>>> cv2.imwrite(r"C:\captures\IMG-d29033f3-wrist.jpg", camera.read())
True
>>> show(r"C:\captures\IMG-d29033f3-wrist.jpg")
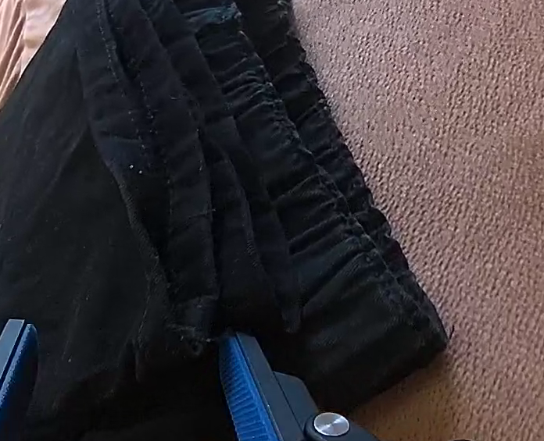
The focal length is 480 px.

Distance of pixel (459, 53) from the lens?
About 16.4 cm.
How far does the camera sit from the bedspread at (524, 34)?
Roughly 15.0 cm.
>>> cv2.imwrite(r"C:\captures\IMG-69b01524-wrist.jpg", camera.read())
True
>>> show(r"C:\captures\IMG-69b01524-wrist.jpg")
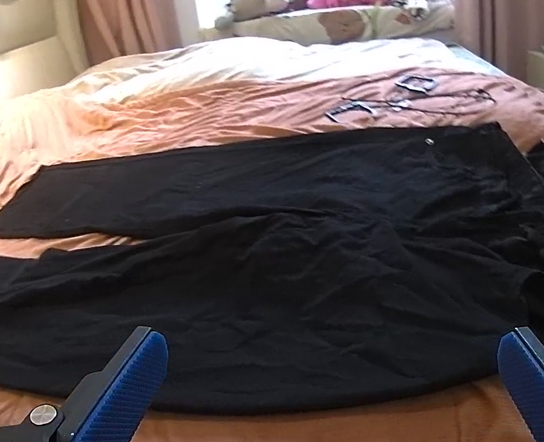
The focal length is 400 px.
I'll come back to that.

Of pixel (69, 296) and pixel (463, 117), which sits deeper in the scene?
Pixel (463, 117), I'd say.
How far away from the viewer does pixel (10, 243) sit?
About 41.5 cm from the camera.
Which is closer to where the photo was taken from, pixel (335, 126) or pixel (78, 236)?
Pixel (78, 236) is closer to the camera.
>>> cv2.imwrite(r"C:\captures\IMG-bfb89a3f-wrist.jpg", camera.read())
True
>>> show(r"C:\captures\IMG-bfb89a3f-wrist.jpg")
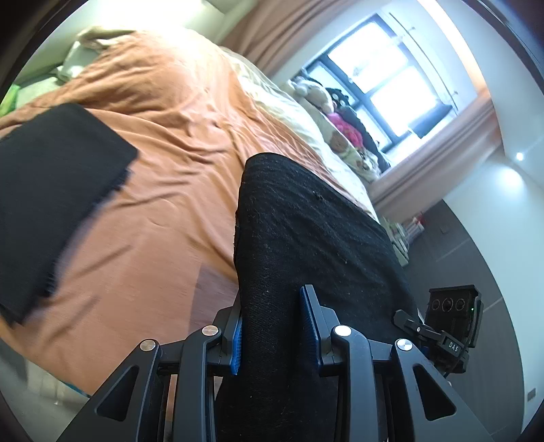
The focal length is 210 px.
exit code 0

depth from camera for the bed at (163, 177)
It's roughly 30.1 cm from the lens.
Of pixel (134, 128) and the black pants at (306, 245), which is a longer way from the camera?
Farther: pixel (134, 128)
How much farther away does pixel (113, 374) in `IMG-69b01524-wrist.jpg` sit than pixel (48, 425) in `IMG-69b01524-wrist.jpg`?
Pixel (113, 374) in `IMG-69b01524-wrist.jpg` sits 2.0 cm further back.
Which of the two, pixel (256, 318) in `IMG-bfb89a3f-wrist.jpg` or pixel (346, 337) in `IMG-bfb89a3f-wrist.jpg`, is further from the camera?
The farther one is pixel (256, 318) in `IMG-bfb89a3f-wrist.jpg`.
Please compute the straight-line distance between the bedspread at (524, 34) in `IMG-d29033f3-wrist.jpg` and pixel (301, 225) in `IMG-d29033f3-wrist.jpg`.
Roughly 10.7 cm in a straight line.
